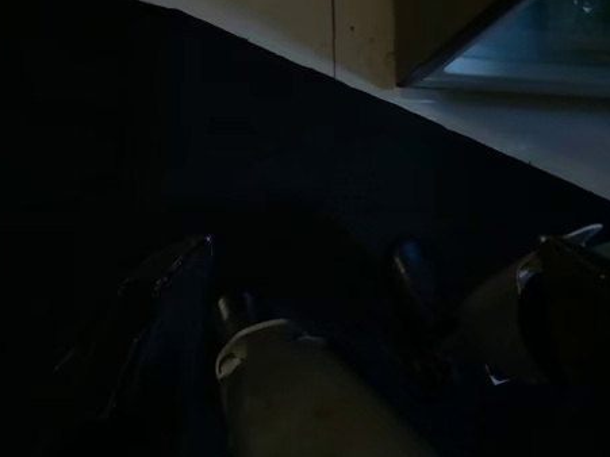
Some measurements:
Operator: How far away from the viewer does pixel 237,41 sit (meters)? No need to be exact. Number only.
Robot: 0.66
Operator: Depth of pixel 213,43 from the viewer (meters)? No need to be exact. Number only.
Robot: 0.65
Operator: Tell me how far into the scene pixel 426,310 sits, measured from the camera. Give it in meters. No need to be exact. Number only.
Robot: 0.65
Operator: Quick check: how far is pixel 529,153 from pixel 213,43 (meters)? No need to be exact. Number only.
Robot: 0.45
